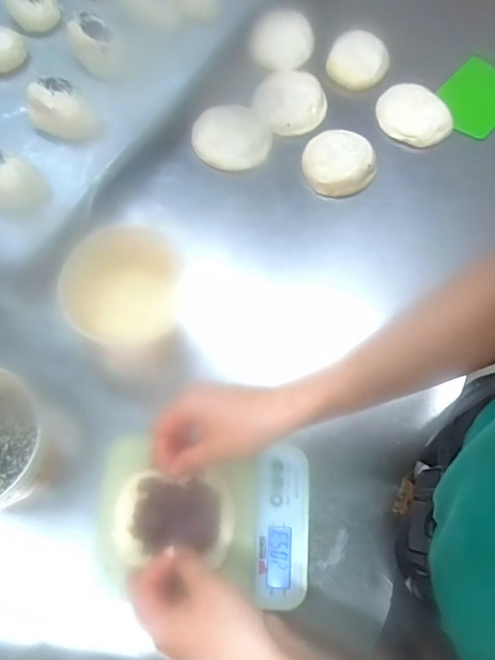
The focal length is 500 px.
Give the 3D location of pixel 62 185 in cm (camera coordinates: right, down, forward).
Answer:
(-22.5, -17.4, 62.5)

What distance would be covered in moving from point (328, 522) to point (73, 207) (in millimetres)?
427

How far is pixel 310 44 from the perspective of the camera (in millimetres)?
717

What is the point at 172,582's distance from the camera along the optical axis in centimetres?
35.7

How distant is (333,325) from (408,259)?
0.117 metres

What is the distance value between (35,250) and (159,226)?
0.464 feet

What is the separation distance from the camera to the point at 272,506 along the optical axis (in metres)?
0.460

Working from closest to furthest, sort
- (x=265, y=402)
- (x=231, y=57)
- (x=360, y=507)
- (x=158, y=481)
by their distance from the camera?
(x=265, y=402), (x=158, y=481), (x=360, y=507), (x=231, y=57)

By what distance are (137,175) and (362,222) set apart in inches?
11.27

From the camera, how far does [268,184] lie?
62.8 cm

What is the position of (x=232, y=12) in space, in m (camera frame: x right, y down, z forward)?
(-0.025, -0.529, 0.877)

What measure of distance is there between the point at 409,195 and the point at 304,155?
0.458 ft

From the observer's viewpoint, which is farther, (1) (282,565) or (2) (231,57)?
(2) (231,57)

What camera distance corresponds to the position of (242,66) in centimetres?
70.6

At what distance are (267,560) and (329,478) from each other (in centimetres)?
10.2

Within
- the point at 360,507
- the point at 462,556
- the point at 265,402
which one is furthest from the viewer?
the point at 360,507

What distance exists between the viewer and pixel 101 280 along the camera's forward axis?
51.8cm

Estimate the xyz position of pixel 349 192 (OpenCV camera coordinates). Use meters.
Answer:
(0.125, -0.165, 0.618)

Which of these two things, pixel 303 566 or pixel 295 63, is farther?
pixel 295 63

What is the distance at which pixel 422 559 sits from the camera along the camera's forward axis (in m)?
0.359

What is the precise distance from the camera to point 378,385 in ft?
1.224

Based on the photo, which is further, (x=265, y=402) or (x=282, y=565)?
(x=282, y=565)

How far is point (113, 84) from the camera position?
699mm
